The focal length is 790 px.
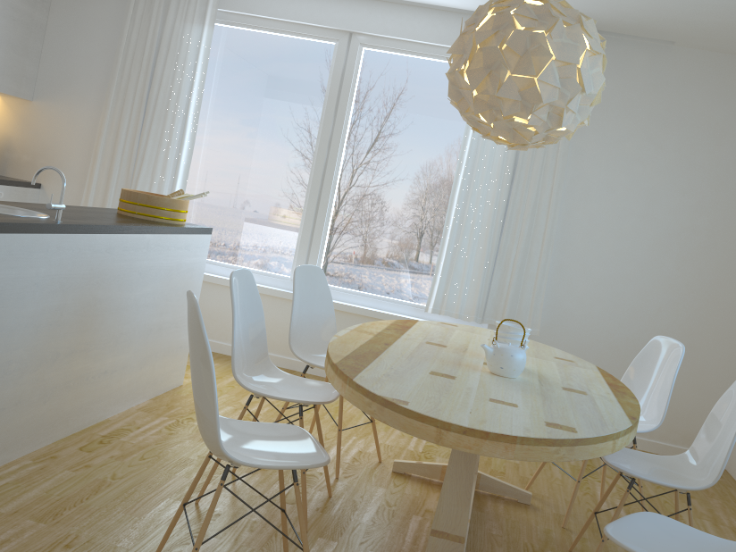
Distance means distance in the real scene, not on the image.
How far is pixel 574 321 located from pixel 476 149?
1.35 meters

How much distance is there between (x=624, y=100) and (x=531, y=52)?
8.82 ft

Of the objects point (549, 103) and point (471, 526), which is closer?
point (549, 103)

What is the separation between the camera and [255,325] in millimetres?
3397

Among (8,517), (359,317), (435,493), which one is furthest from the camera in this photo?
(359,317)

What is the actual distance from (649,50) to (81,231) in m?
3.84

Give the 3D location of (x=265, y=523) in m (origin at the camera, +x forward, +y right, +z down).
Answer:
(3.07, -0.38, 0.93)

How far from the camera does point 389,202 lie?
5.65m

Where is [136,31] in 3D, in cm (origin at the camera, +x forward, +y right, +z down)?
(578, -171, -180)

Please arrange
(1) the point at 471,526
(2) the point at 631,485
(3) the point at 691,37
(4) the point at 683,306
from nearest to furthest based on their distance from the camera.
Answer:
(2) the point at 631,485, (1) the point at 471,526, (3) the point at 691,37, (4) the point at 683,306

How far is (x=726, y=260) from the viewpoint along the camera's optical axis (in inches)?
203

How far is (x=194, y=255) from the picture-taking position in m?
4.54

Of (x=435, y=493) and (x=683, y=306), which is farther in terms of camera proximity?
(x=683, y=306)

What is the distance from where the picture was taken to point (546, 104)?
2874mm

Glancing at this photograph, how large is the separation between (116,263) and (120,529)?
1.30 m

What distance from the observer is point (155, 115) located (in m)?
5.73

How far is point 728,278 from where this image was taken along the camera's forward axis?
203 inches

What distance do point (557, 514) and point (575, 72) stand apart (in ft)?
6.83

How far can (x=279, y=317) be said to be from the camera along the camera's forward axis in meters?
5.74

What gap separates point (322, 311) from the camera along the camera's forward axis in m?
4.13

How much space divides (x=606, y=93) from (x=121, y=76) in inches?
137

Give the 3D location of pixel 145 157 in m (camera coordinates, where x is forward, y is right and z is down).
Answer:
(5.74, -1.61, -0.86)

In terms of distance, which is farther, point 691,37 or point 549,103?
point 691,37
